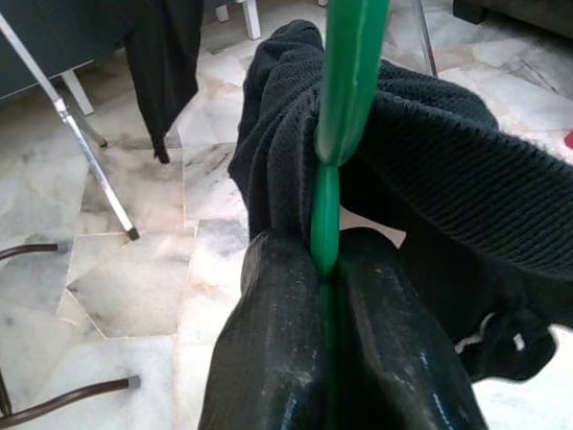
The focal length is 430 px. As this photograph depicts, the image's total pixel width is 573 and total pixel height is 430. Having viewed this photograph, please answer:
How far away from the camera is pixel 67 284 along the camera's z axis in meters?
1.062

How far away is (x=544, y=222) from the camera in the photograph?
0.069 m

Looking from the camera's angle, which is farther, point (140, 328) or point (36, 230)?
point (36, 230)

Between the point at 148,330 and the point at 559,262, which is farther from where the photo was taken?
the point at 148,330

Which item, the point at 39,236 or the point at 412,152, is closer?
the point at 412,152

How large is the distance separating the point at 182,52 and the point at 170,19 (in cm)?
10.2

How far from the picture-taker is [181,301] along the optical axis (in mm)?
1006

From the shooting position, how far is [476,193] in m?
0.071

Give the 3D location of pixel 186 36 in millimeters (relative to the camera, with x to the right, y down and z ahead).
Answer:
(-260, -466, 1107)

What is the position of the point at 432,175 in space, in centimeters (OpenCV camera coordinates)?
(2.5, -0.7, 7.3)

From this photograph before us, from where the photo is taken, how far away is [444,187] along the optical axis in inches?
2.86

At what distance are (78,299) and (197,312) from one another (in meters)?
0.308

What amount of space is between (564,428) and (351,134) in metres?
0.976

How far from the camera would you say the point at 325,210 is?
3.05 inches

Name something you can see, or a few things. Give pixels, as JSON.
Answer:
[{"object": "thin green plastic hanger", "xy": [339, 95]}]

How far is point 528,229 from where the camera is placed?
7.0cm

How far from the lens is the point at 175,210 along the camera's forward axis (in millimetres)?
1187

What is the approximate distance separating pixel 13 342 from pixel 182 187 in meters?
0.566
